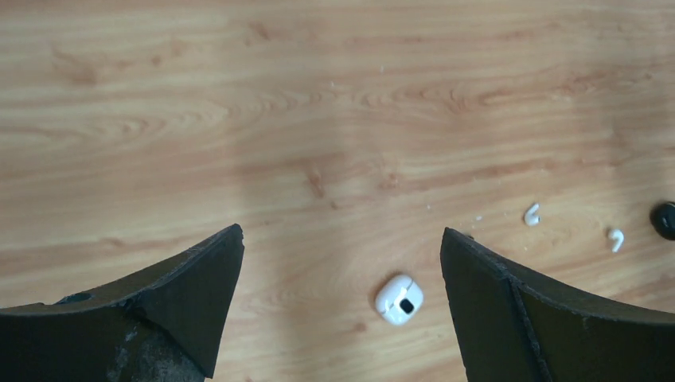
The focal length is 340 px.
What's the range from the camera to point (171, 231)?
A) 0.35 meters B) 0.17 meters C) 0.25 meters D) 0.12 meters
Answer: A
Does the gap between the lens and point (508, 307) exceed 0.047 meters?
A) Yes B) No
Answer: A
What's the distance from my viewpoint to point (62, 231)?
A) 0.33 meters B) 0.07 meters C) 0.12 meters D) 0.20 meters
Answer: A
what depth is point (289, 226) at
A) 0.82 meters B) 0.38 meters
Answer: B
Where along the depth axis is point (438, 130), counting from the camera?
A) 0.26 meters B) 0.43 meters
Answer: B
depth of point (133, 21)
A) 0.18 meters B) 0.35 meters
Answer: B
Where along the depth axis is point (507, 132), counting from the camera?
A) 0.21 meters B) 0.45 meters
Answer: B
